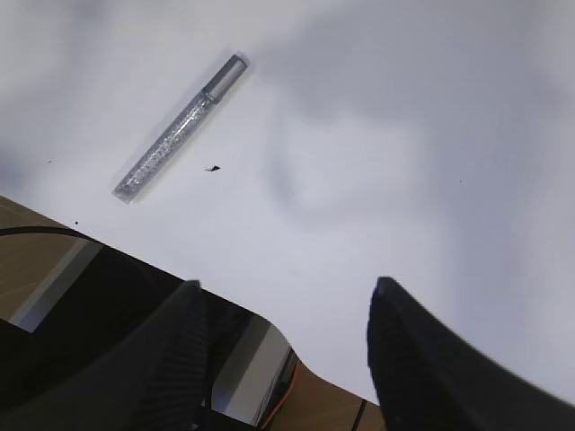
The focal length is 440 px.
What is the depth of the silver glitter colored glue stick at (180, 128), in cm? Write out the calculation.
Physical size ~ 12.9 cm
Edges: (120, 198), (242, 59)
Size in the image = sqrt((242 - 120)**2 + (198 - 59)**2) = 185 px
Depth = focal length * physical size / size in the image = 440 * 12.9 / 185 = 30.7 cm
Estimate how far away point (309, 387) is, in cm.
113.7
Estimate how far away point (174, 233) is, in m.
0.323
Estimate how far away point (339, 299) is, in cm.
31.8
